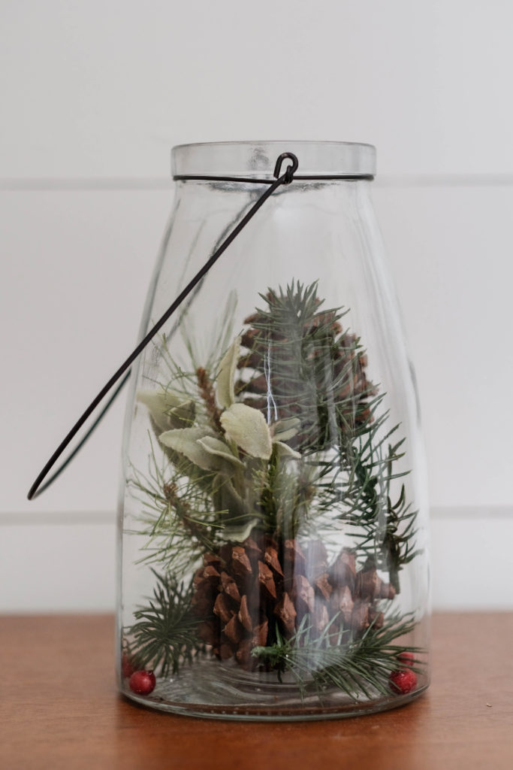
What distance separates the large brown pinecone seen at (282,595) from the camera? It's 57.6 cm away.
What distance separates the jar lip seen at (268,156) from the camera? It's 59.3 cm away.
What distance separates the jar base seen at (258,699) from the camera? It's 57.9 cm away.
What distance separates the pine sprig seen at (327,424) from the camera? It's 58.4 cm away.
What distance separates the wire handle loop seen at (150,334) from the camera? It's 59.3 cm away.
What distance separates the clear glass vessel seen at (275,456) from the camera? It's 57.9 cm away.
